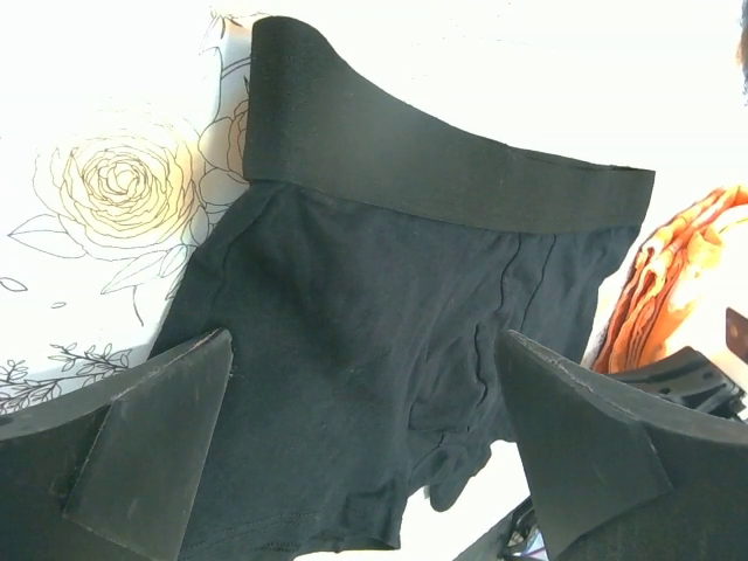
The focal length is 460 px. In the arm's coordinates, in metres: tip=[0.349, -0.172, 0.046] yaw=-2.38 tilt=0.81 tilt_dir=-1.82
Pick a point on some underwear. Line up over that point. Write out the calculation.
Underwear: at (390, 239)
Spot straight below the gripper: (318, 312)
Gap right in the image ≈ 0.035 m
Gap up in the image ≈ 0.019 m
Image right, in the arm's axes = (cos(yaw), sin(yaw)) = (cos(-2.38), sin(-2.38)) = (-0.724, -0.690)
Image up, in the arm's axes = (-sin(yaw), cos(yaw)) = (0.690, -0.724)
Move = gap right × image right + gap up × image up = 0.035 × (-0.724, -0.690) + 0.019 × (0.690, -0.724) = (-0.012, -0.038) m
Goal = tip + move = (0.349, -0.172) + (-0.012, -0.038) = (0.337, -0.210) m
Distance to move = √((-0.012)² + (-0.038)²) = 0.040 m
Lined up before moving (within 0.02 m)? 0.040 ≥ 0.02, so no
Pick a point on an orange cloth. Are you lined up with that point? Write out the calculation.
Orange cloth: at (660, 295)
Spot straight below the gripper: (318, 312)
Gap right in the image ≈ 0.366 m
Gap up in the image ≈ -0.116 m, ignoring height (the point only appears above the landing spot because of the viewpoint)
Image right, in the arm's axes = (cos(yaw), sin(yaw)) = (cos(-2.38), sin(-2.38)) = (-0.724, -0.690)
Image up, in the arm's axes = (-sin(yaw), cos(yaw)) = (0.690, -0.724)
Move = gap right × image right + gap up × image up = 0.366 × (-0.724, -0.690) + (-0.116) × (0.690, -0.724) = (-0.345, -0.169) m
Goal = tip + move = (0.349, -0.172) + (-0.345, -0.169) = (0.004, -0.341) m
Distance to move = √((-0.345)² + (-0.169)²) = 0.384 m
Lined up (within 0.02 m)? 0.384 ≥ 0.02, so no
